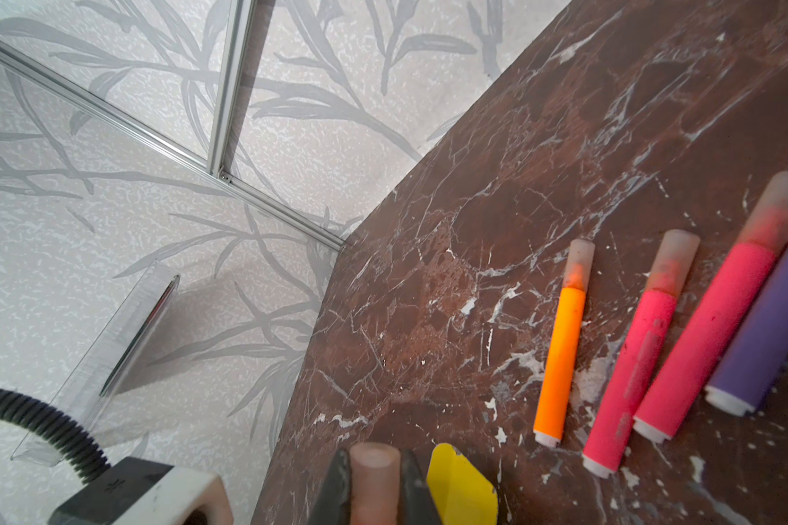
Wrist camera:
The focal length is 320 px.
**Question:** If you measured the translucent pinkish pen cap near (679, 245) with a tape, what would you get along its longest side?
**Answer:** 35 millimetres

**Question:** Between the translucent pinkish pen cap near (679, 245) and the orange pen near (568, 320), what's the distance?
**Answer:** 69 millimetres

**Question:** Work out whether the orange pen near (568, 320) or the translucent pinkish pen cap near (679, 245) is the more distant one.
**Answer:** the orange pen

